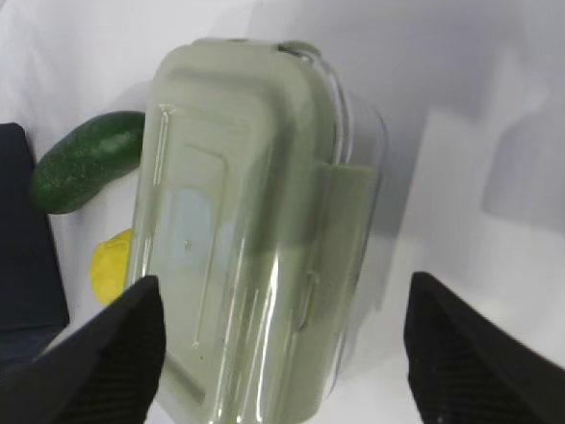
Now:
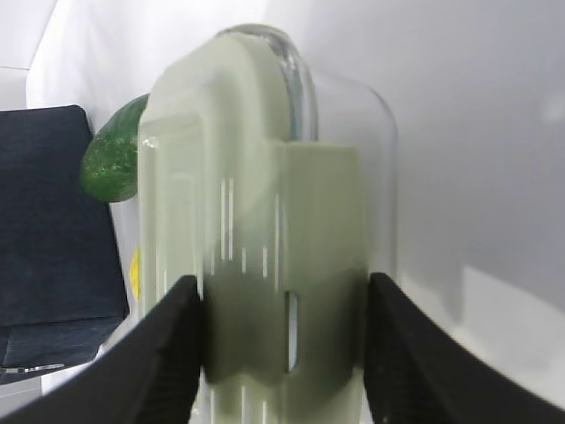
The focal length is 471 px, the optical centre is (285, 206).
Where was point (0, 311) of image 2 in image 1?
out of view
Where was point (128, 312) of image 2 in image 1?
[68, 321]
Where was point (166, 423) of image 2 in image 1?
on the gripper
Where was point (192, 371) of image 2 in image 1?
on the gripper
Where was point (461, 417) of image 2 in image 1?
on the gripper
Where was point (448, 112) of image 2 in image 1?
[357, 132]
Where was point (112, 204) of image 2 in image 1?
[52, 218]
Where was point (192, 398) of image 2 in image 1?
on the gripper
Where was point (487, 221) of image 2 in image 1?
[384, 206]
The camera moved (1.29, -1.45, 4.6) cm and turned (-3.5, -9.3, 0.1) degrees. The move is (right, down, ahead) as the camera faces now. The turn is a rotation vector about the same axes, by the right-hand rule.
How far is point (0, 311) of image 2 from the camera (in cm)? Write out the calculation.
Same point in image 1: out of view, so can't triangulate
Depth by eye ≈ 34.4 cm
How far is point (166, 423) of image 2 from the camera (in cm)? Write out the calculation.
Same point in image 1: it moves with the camera, so can't triangulate
Depth by eye ≈ 8.2 cm
